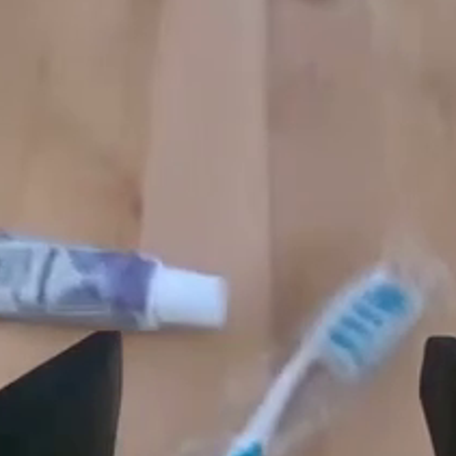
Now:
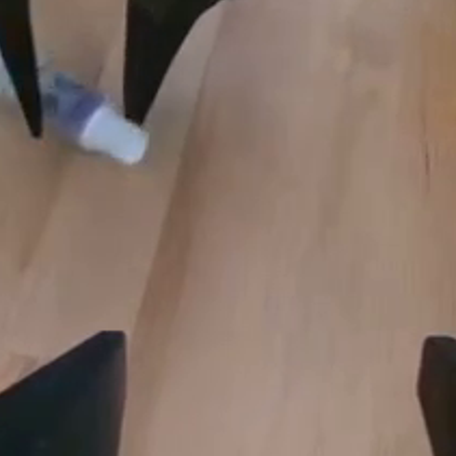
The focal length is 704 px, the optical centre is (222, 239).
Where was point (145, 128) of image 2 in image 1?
[220, 264]
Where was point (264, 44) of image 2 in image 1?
[335, 126]
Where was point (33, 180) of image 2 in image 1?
hidden
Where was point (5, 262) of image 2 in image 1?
out of view
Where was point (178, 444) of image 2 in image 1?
out of view
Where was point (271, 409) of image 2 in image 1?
out of view
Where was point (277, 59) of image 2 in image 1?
[356, 141]
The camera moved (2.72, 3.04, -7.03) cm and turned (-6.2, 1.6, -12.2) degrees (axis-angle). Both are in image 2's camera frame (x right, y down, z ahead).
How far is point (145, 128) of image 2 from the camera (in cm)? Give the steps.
In image 1: (220, 264)
Lens distortion: small
Corrected for the turn = (220, 264) rotated by (6.2, -1.6, 12.2) degrees = (203, 185)
Shift in x = 203 - 145 = 58 px
Pixels from centre = 203 - 222 = -19 px
Depth = (focal length × move right - pixels from centre × move ahead) / shift = (704 × 2.72 - (-19) × (-7.03)) / 58 = (1914.88 - 133.57) / 58 = 1781.31 / 58 = 30.7 cm
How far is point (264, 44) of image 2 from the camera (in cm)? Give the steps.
In image 1: (335, 126)
Lens distortion: small
Corrected for the turn = (335, 126) rotated by (6.2, -1.6, 12.2) degrees = (347, 73)
Shift in x = 347 - 264 = 83 px
Pixels from centre = 347 - 222 = 125 px
Depth = (focal length × move right - pixels from centre × move ahead) / shift = (704 × 2.72 - 125 × (-7.03)) / 83 = (1914.88 - (-878.75)) / 83 = 2793.63 / 83 = 33.7 cm
